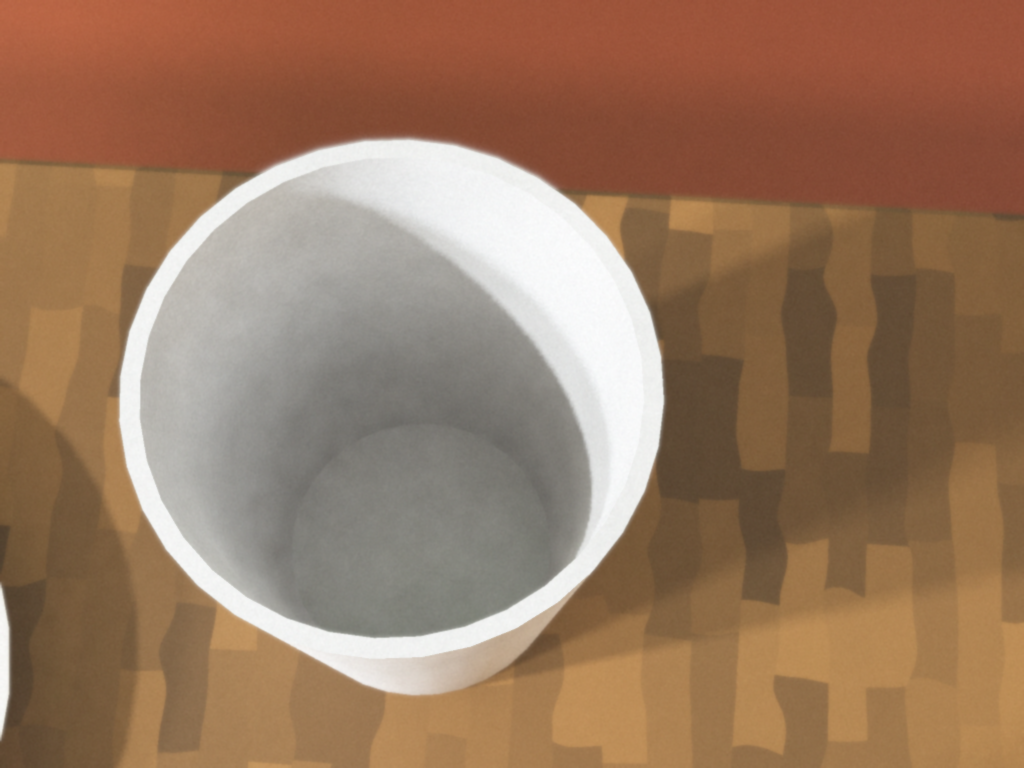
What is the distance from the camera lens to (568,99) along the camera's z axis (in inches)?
46.03

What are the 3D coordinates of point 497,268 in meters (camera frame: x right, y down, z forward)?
(-0.002, -0.020, 0.352)

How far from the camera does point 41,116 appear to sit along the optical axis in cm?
116.6

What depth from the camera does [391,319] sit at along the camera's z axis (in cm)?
37.8

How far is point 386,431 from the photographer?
422 millimetres

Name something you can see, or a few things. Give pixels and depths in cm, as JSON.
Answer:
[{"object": "cup", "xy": [393, 407], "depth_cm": 41.4}]

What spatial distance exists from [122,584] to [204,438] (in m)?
0.078

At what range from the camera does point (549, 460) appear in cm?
39.9

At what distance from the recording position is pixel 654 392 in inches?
12.38

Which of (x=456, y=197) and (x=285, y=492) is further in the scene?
(x=285, y=492)

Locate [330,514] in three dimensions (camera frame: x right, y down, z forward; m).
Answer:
(-0.036, 0.026, 0.417)

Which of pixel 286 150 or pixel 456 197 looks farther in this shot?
pixel 286 150

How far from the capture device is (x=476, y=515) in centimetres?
41.7

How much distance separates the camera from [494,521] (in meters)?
0.417

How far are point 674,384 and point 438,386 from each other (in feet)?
0.177

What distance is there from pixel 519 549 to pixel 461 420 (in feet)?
0.093

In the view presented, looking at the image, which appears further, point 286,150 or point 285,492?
point 286,150

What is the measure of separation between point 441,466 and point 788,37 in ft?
2.653
